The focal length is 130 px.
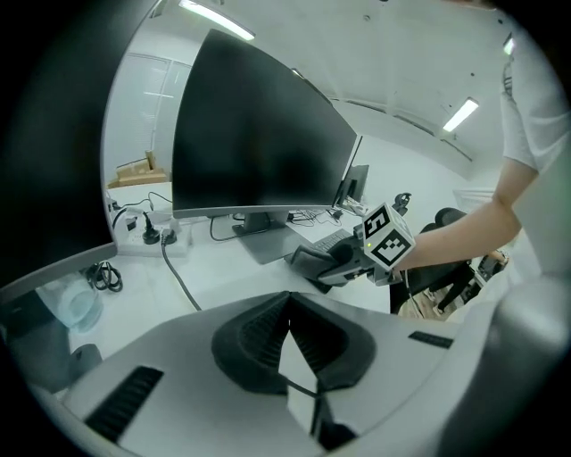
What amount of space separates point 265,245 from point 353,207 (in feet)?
4.466

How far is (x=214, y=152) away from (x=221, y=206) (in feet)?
0.335

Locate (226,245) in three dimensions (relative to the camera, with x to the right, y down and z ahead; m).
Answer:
(-0.163, 0.049, 0.335)

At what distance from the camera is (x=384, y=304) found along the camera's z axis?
27.9 cm

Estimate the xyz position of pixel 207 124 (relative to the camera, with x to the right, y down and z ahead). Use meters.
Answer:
(-0.122, -0.157, 0.157)

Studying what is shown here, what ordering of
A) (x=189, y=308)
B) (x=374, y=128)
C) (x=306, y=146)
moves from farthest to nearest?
(x=374, y=128), (x=306, y=146), (x=189, y=308)

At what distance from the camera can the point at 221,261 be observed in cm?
28.7

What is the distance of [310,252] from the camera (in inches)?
10.36

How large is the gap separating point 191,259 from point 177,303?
0.110 m

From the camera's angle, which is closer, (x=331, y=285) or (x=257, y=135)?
(x=257, y=135)

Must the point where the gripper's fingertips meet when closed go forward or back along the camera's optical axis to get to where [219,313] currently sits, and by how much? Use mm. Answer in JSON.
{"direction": "back", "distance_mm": 45}

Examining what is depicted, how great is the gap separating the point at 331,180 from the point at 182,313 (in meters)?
0.544

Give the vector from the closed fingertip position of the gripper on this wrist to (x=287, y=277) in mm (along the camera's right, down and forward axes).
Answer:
(-8, 62, 192)

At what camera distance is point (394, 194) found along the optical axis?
2.763 m

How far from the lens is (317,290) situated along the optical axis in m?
0.285

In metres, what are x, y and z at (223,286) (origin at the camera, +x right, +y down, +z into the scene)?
(-0.124, 0.113, 0.233)

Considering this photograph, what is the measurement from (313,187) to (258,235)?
0.232 metres

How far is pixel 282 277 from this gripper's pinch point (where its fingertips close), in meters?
0.199

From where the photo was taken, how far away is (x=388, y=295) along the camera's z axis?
0.309 metres

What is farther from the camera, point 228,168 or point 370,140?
point 370,140

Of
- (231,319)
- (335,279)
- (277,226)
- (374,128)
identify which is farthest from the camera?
(374,128)

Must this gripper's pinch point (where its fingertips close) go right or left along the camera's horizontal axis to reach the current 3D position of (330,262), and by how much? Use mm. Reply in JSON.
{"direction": "right", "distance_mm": 79}

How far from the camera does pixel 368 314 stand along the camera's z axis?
6.4cm

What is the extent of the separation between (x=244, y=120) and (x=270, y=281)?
31.6 centimetres

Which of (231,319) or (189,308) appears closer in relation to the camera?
(231,319)

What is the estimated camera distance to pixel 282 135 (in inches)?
9.86

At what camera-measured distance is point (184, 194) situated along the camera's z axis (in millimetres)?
188
